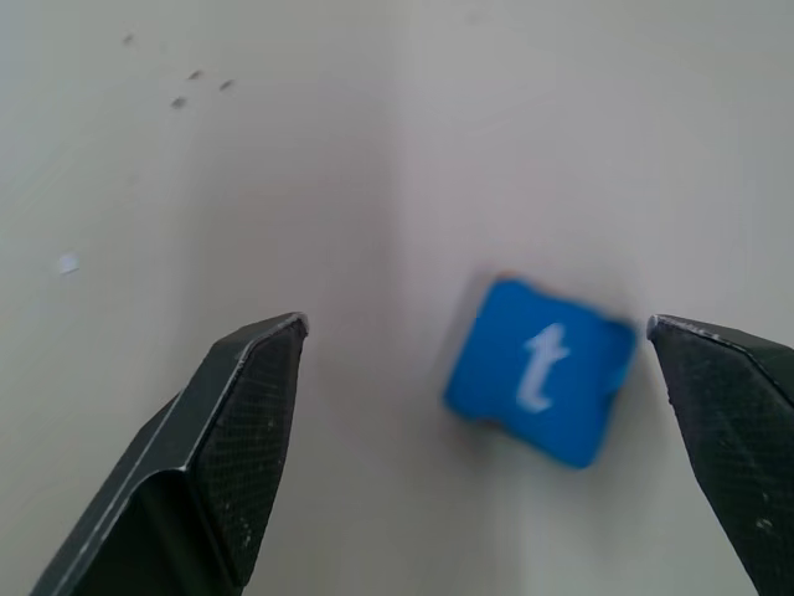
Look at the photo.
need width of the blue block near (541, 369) Just about 3 centimeters.
